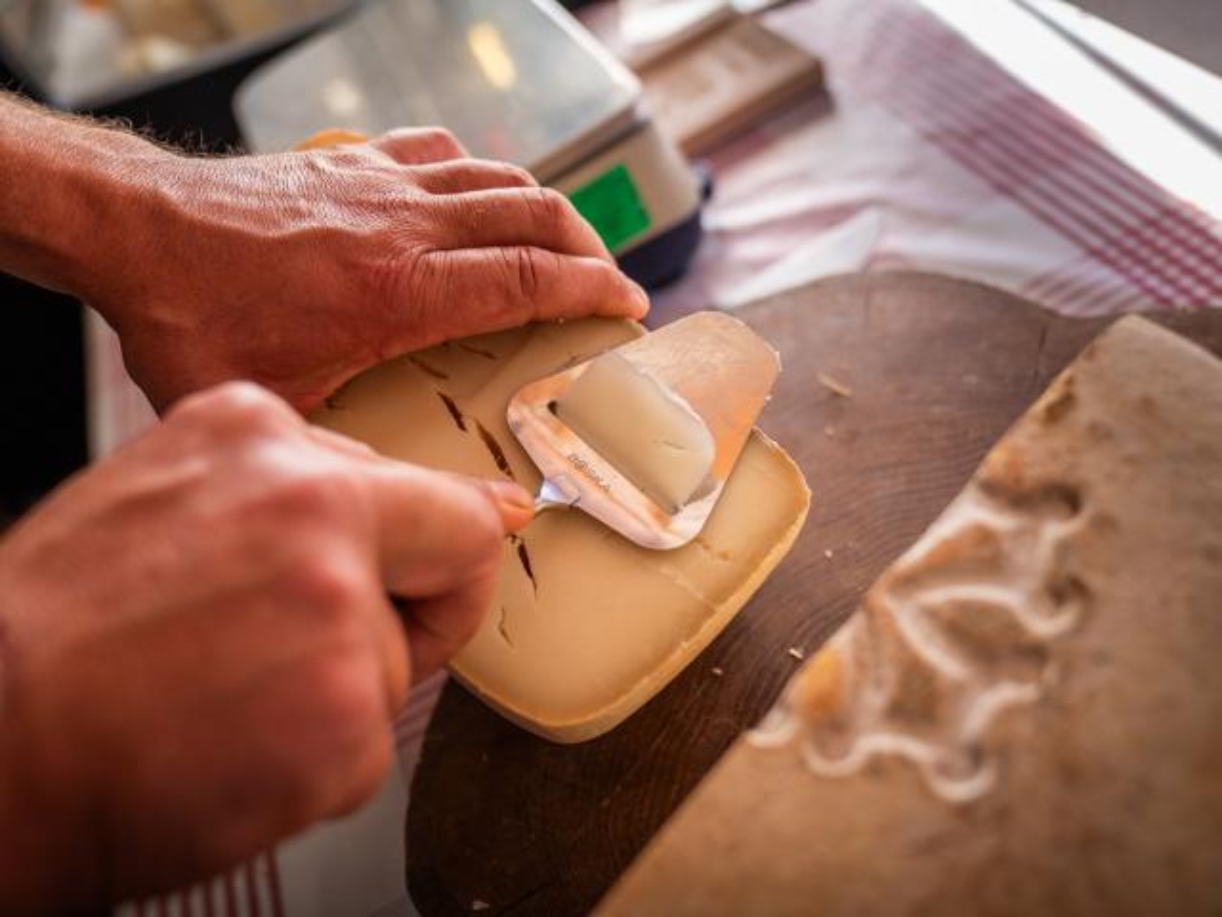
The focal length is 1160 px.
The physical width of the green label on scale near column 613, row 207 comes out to 3.1 cm.
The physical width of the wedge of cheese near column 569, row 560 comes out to 13.3 cm.
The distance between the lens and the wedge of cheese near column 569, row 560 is 37.3 cm.
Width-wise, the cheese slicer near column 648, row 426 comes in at 6.5 cm.
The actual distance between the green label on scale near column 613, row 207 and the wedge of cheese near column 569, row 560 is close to 20.5 cm.
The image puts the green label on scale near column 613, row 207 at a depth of 51.7 cm.
